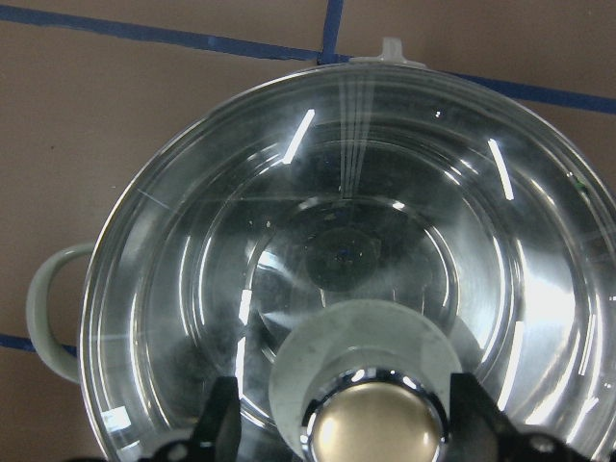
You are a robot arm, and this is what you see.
To be level with the lid, the gripper must still advance 7.0 centimeters.
Before approaching the lid, the arm must first move 8.1 centimeters right and 6.2 centimeters up.
